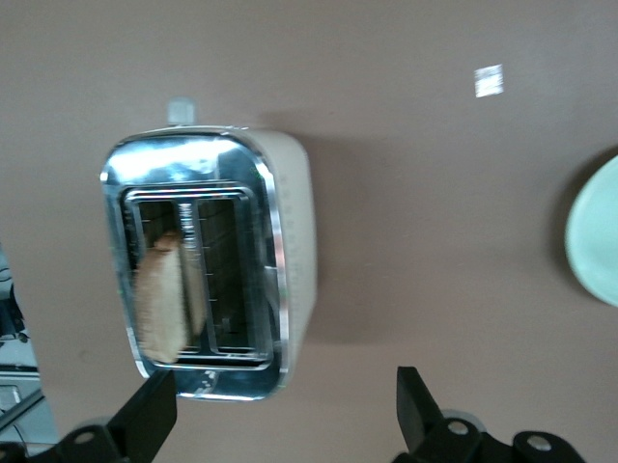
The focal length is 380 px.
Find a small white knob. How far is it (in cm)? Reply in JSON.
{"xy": [182, 110], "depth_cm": 46.6}
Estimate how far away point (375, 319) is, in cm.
50.2
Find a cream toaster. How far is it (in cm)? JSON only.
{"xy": [294, 242], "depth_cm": 34.5}
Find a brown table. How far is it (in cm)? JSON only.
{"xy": [435, 193], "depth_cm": 45.0}
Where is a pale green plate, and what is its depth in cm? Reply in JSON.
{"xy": [597, 236], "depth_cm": 42.5}
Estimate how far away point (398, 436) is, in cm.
54.3
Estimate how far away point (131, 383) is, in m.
0.589
